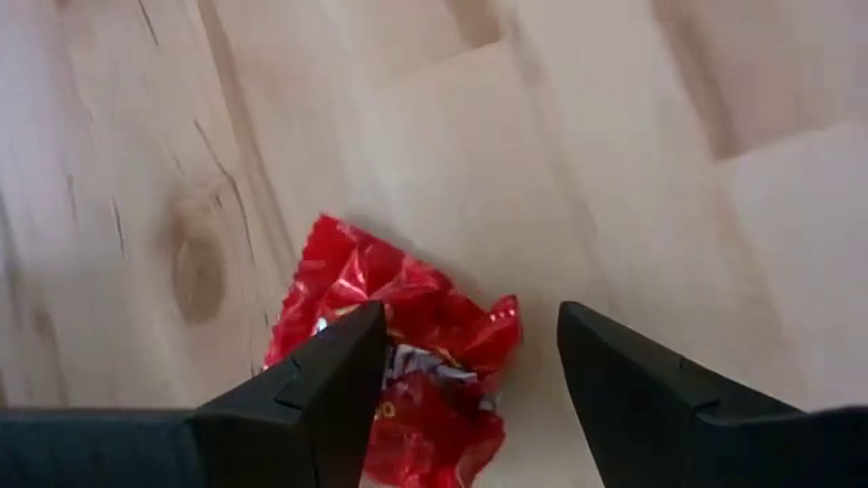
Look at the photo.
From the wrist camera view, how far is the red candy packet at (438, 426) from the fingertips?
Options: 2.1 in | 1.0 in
1.0 in
